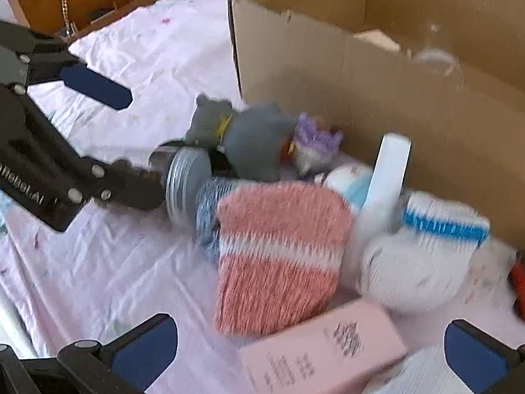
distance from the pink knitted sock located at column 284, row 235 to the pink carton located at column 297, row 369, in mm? 67 millimeters
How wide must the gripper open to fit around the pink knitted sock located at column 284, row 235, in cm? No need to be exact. 6 centimeters
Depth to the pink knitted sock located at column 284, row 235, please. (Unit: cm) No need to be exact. 21 centimeters
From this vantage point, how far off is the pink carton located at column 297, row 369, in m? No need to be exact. 0.20 meters
